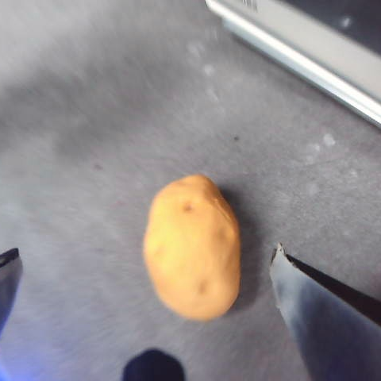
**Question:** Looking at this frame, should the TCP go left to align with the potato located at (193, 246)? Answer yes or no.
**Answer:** no

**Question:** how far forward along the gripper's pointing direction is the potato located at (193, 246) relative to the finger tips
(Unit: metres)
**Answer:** 0.070 m

